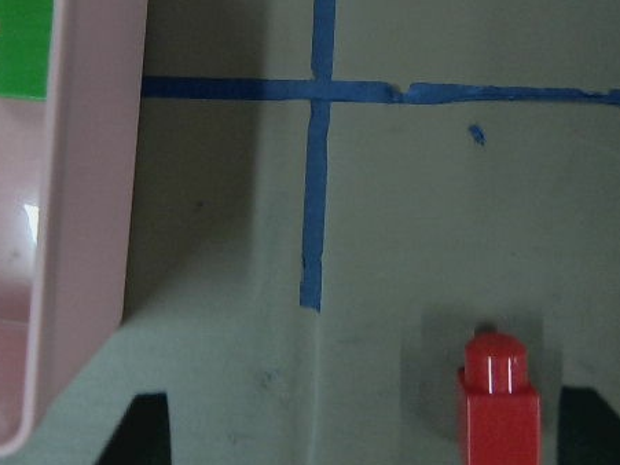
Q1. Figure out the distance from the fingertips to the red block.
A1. 13.4 cm

